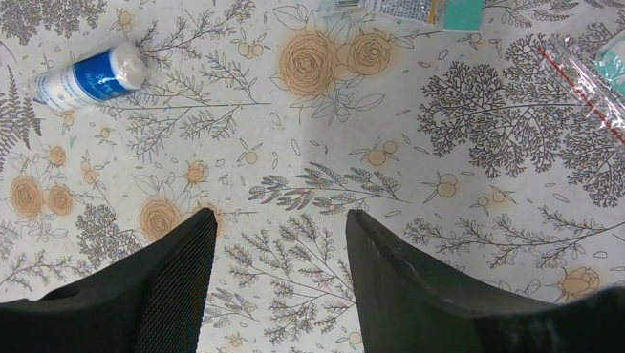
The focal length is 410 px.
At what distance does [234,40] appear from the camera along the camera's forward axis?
0.945ft

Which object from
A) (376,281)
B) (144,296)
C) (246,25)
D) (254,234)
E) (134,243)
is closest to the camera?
(144,296)

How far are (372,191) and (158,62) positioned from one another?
187 mm

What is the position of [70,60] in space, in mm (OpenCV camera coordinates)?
(-202, -97, 327)

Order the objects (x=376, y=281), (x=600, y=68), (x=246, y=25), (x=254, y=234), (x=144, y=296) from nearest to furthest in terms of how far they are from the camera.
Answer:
1. (x=144, y=296)
2. (x=376, y=281)
3. (x=600, y=68)
4. (x=246, y=25)
5. (x=254, y=234)

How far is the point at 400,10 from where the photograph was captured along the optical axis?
9.92 inches

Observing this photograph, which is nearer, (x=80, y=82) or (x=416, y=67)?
(x=416, y=67)

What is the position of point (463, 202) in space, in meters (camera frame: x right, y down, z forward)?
(0.094, 0.016, 0.266)

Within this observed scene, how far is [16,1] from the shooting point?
33.3 centimetres

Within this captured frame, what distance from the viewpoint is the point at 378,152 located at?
27.5 cm

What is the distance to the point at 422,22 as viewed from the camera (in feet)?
0.838

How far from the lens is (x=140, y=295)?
0.240ft

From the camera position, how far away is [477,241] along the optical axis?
26.7cm

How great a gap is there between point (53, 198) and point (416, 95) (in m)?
0.318

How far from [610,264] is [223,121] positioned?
259mm

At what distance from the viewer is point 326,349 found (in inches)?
12.03

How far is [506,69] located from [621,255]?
125 mm

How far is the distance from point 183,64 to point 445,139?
194 mm

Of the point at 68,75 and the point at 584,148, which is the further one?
the point at 68,75

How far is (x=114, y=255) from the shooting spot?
1.132 ft

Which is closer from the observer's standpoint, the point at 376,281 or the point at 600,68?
the point at 376,281

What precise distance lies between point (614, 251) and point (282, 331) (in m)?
0.219

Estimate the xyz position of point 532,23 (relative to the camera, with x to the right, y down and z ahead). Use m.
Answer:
(0.125, -0.088, 0.241)
